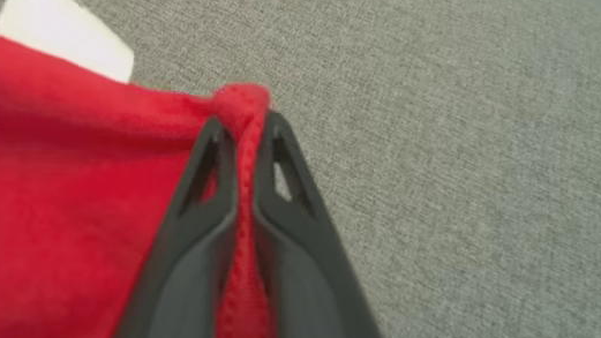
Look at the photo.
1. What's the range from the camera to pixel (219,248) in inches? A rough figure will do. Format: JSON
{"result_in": 3}
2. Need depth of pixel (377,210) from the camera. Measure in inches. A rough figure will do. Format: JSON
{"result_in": 7}
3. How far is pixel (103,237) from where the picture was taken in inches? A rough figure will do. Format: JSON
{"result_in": 5}
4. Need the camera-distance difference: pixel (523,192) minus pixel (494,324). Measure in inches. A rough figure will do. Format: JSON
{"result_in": 1}
